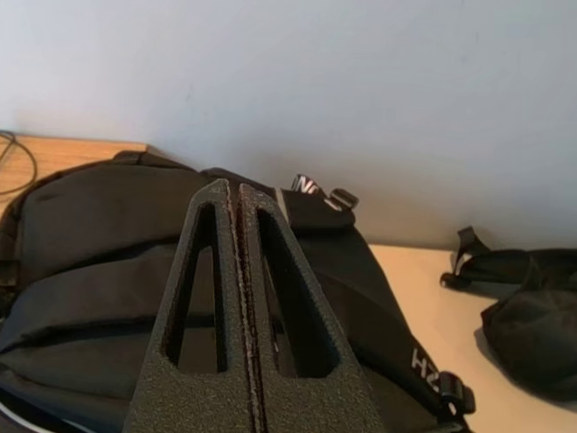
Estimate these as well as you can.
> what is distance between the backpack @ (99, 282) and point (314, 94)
15.7 inches
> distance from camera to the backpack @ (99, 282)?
17.6 inches
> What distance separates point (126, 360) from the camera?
16.4 inches
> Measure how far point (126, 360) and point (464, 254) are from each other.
23.1 inches
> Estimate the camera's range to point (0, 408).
17.1 inches
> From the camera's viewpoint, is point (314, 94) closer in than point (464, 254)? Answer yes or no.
yes
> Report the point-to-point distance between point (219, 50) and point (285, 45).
3.1 inches
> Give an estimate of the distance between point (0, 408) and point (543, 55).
26.7 inches
